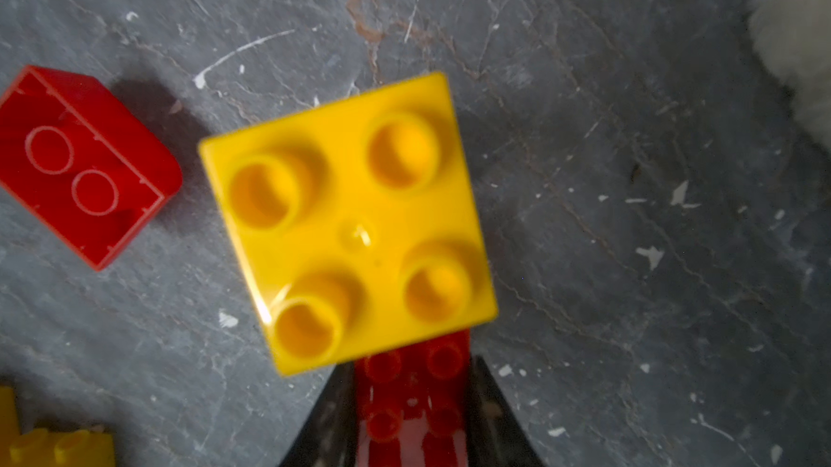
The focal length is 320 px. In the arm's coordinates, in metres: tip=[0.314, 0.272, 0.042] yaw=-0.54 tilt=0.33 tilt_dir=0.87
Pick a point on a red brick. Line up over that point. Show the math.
Red brick: at (412, 396)
Spot straight below the gripper: (419, 370)
Error right in the image ≈ -0.003 m
Error up in the image ≈ 0.003 m
Image right, in the arm's axes = (cos(yaw), sin(yaw)) = (cos(-0.54), sin(-0.54)) = (0.858, -0.514)
Image up, in the arm's axes = (-sin(yaw), cos(yaw)) = (0.514, 0.858)
Move = error right × image right + error up × image up = -0.003 × (0.858, -0.514) + 0.003 × (0.514, 0.858) = (-0.001, 0.004) m
Target = tip + move = (0.314, 0.272) + (-0.001, 0.004) = (0.313, 0.276) m
Length of the move = √((-0.001)² + 0.004²) = 0.004 m
Already lined up (within 0.02 m)? 0.004 < 0.02, so yes
